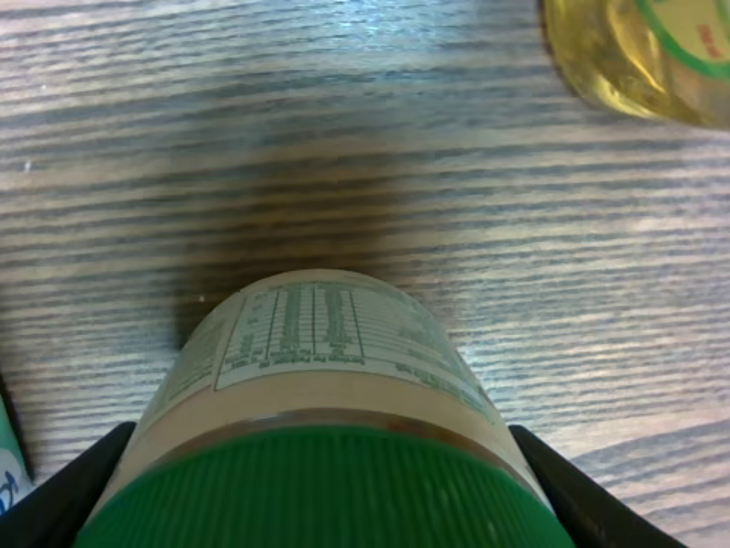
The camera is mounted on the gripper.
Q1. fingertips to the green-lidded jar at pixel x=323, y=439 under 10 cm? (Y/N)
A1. Y

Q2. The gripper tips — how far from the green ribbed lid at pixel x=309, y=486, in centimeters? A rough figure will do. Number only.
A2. 5

